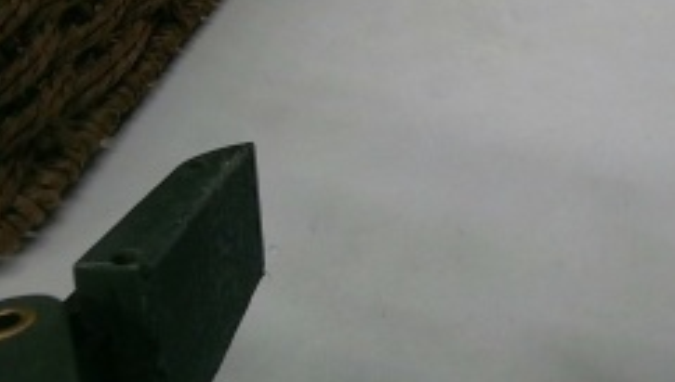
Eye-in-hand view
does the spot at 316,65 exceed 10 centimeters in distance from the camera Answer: yes
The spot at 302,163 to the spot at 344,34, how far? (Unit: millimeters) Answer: about 62 millimeters
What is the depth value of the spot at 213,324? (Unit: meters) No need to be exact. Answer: about 0.09 meters
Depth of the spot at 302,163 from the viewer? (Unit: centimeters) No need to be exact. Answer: about 18 centimeters
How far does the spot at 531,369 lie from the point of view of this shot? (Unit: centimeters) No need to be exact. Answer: about 13 centimeters
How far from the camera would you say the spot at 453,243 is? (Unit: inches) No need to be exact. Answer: about 6 inches
